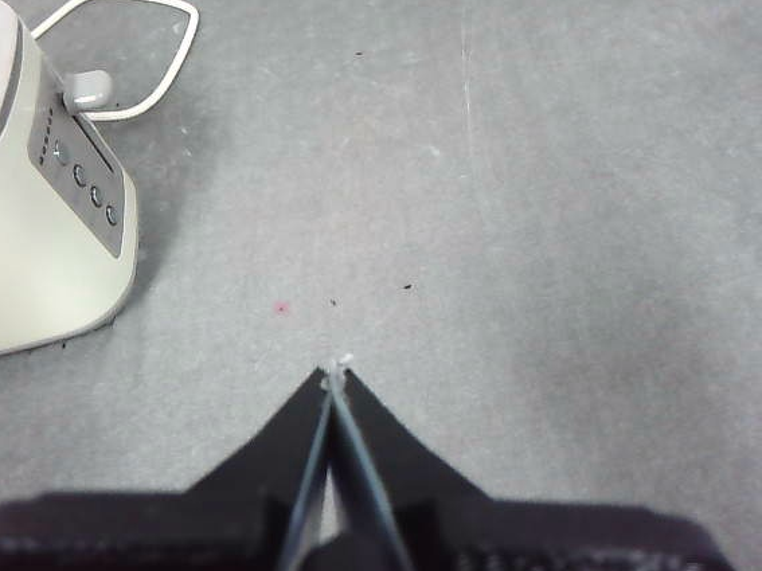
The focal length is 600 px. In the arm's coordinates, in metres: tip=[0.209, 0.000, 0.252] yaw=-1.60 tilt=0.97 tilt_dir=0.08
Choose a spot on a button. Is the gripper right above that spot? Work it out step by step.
Button: at (88, 89)
Spot straight below the gripper: (404, 557)
Gap right in the image ≈ -0.167 m
Gap up in the image ≈ 0.232 m
Image right, in the arm's axes = (cos(yaw), sin(yaw)) = (cos(-1.60), sin(-1.60)) = (-0.029, -1.000)
Image up, in the arm's axes = (-sin(yaw), cos(yaw)) = (1.000, -0.029)
Move = gap right × image right + gap up × image up = -0.167 × (-0.029, -1.000) + 0.232 × (1.000, -0.029) = (0.237, 0.160) m
Goal = tip + move = (0.209, 0.000) + (0.237, 0.160) = (0.446, 0.160) m
Distance to move = √(0.237² + 0.160²) = 0.286 m
Lined up (within 0.02 m)? 0.286 ≥ 0.02, so no
